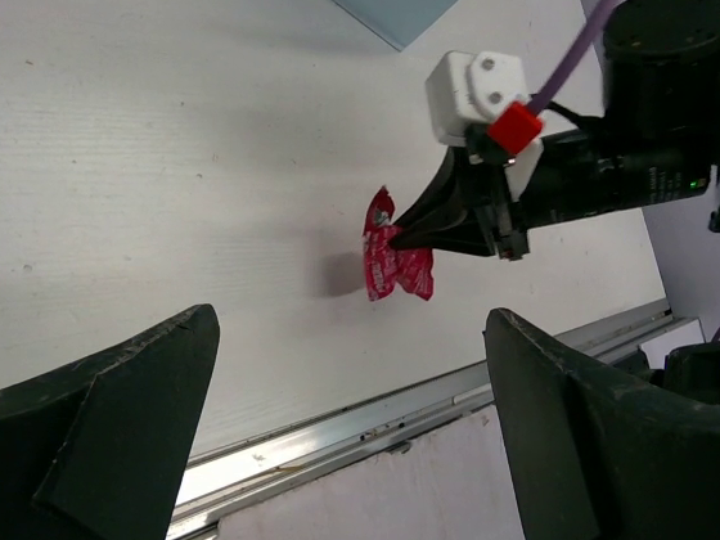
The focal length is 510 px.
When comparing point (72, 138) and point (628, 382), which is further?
point (72, 138)

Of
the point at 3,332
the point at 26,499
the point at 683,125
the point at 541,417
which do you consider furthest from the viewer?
the point at 3,332

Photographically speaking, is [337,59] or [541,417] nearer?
[541,417]

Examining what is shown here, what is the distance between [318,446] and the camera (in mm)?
376

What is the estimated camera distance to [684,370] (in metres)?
0.492

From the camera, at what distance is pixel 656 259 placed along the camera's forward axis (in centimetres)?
73.8

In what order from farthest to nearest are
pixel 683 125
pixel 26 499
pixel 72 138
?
pixel 72 138
pixel 683 125
pixel 26 499

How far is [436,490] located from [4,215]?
371mm

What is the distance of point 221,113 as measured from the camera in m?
0.383

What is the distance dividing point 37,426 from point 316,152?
1.232 ft

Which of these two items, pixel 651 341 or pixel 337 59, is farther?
pixel 651 341

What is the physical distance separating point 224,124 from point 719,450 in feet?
1.255

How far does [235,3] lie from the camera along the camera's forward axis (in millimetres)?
409

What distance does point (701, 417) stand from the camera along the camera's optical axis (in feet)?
0.212

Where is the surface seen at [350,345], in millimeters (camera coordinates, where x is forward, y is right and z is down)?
(408, -8, 60)

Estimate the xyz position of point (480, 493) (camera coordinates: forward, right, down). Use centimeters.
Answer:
(45.2, 10.8, 20.0)

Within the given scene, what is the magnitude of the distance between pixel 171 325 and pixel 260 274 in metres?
0.254

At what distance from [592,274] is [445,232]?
0.367 meters

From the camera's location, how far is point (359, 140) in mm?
455

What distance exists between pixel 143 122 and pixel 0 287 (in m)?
0.138

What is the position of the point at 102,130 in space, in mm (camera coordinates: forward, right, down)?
(331, -170, -92)

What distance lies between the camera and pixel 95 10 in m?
0.343

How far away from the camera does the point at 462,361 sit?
47.3 cm
